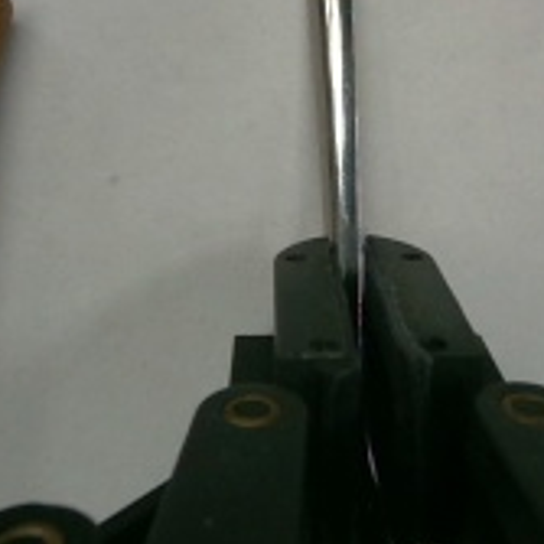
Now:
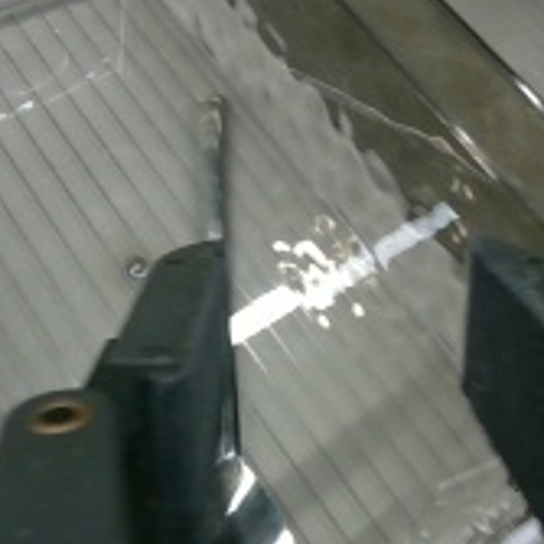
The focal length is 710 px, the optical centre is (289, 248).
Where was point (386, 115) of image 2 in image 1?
out of view
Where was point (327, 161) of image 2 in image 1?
out of view
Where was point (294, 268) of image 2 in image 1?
out of view
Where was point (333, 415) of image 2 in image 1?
out of view
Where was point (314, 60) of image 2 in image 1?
out of view
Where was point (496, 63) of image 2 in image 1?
out of view
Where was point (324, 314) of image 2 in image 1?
out of view
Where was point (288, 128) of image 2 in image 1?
out of view
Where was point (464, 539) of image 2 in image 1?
out of view
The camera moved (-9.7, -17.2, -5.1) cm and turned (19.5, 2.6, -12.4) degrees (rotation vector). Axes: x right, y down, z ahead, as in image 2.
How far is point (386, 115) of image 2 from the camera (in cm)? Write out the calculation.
In image 1: out of view, so can't triangulate
Estimated depth ≈ 22.1 cm
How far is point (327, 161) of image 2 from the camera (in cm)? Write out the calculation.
In image 1: out of view, so can't triangulate
Estimated depth ≈ 26.0 cm
